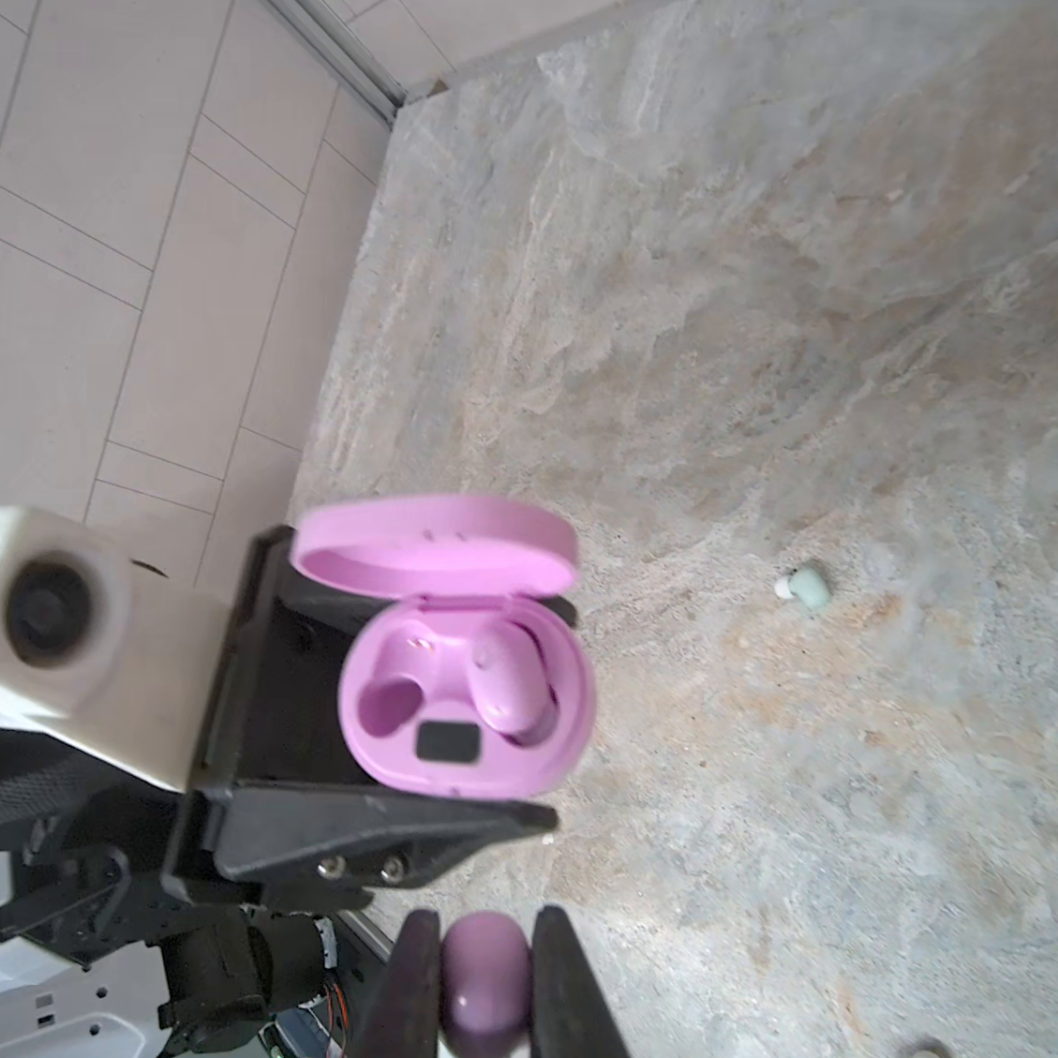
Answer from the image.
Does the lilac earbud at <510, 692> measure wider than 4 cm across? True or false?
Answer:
False
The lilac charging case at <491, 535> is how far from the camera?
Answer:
11 cm
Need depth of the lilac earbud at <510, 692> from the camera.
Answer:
12 cm
